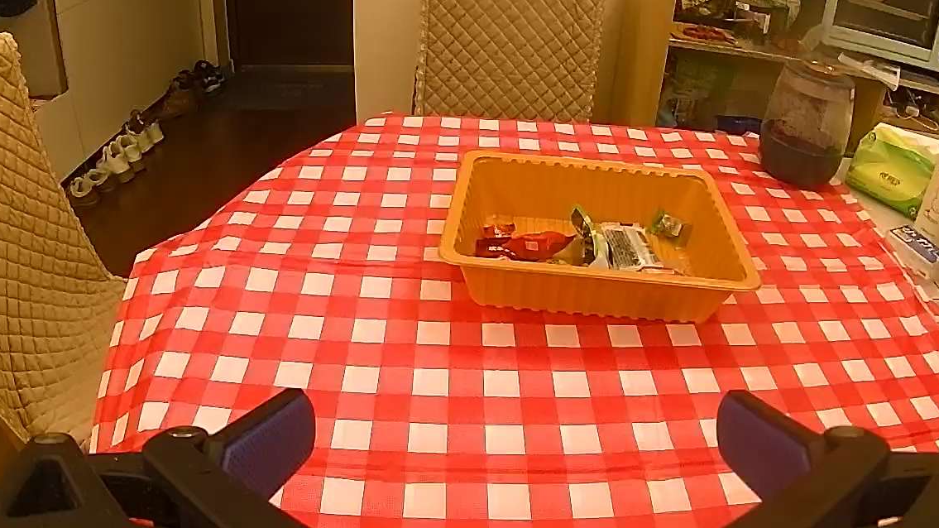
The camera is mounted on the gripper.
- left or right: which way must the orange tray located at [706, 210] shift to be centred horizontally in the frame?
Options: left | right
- left
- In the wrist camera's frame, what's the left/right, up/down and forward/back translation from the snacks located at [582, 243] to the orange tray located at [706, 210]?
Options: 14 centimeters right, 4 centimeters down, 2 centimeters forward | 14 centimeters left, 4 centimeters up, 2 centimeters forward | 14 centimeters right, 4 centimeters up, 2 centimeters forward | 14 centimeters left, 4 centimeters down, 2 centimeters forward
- 14 centimeters right, 4 centimeters up, 2 centimeters forward
